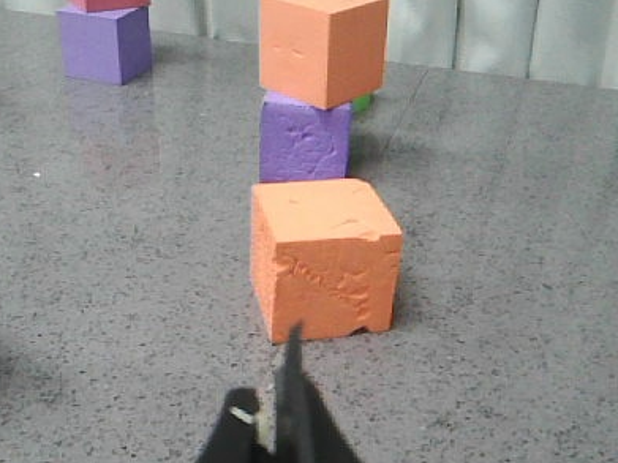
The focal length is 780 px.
**Find the distance between the point at (493, 356) and the camera. Roughly is fine.**
39 cm.

**I need to know which of the point at (215, 416) and the point at (490, 73) is farther from the camera.**
The point at (490, 73).

**Give the depth of the point at (577, 425) relative to the camera. Roughly is fine.**
35 cm.

**Camera-to-point at (263, 343) range? Roughly is fine.**
39 cm.

**Compute the depth of the point at (410, 291) in camera coordinates. Roughly is fine.**
43 cm.

**Camera-to-point at (150, 46) range? Roughly is fine.**
79 cm.

